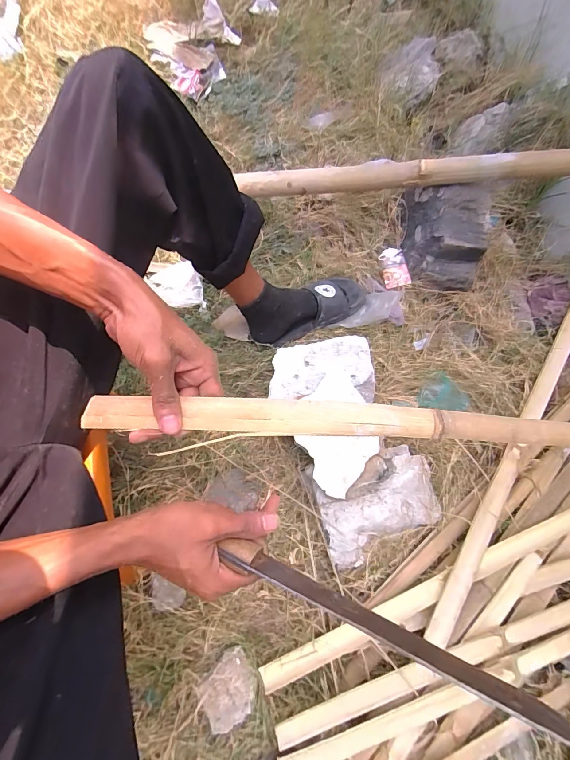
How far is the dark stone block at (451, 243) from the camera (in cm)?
73.0
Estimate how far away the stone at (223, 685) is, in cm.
50.5
